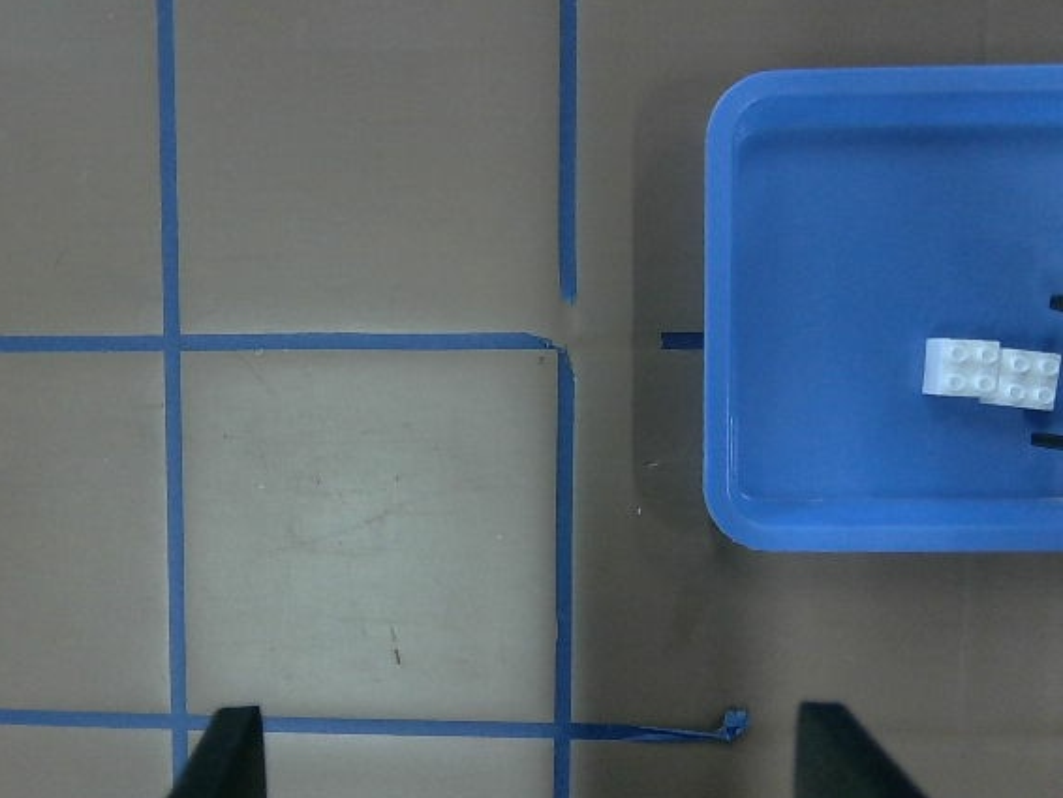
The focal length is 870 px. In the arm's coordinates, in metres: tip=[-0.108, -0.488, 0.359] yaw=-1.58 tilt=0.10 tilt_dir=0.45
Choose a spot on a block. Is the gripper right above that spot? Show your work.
Block: pixel (960, 365)
Spot straight below the gripper: (521, 482)
Gap right in the picture ≈ 0.248 m
Gap up in the picture ≈ 0.065 m
Picture right, in the arm's axes = (cos(yaw), sin(yaw)) = (cos(-1.58), sin(-1.58)) = (-0.009, -1.000)
Picture up, in the arm's axes = (-sin(yaw), cos(yaw)) = (1.000, -0.009)
Move = gap right × picture right + gap up × picture up = 0.248 × (-0.009, -1.000) + 0.065 × (1.000, -0.009) = (0.063, -0.249) m
New position = tip + move = (-0.108, -0.488) + (0.063, -0.249) = (-0.045, -0.737) m
Distance to move = √(0.063² + (-0.249)²) = 0.257 m
Lined up (within 0.02 m)? 0.257 ≥ 0.02, so no
